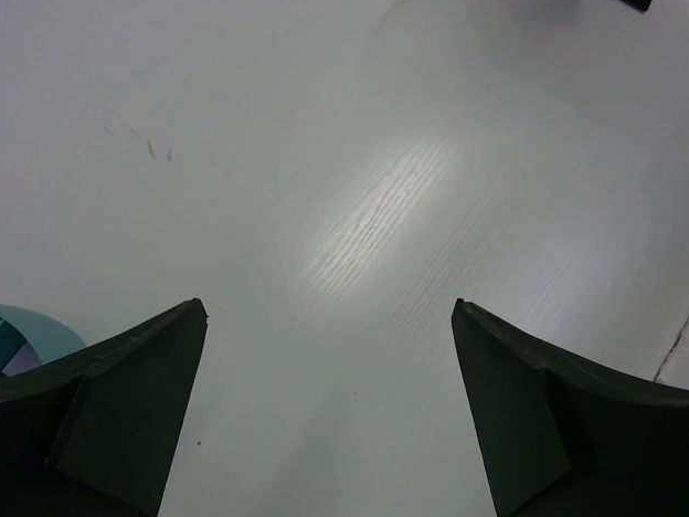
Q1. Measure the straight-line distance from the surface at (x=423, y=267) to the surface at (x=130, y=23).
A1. Approx. 0.351 m

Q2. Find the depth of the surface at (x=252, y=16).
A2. Approx. 0.415 m

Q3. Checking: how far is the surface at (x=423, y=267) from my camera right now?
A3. Approx. 0.383 m

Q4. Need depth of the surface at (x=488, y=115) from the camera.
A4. Approx. 0.422 m

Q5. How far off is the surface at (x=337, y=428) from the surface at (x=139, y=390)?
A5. Approx. 0.270 m

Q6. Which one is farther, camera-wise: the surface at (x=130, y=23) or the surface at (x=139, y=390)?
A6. The surface at (x=130, y=23)

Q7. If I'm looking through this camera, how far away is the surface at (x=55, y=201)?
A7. Approx. 0.360 m

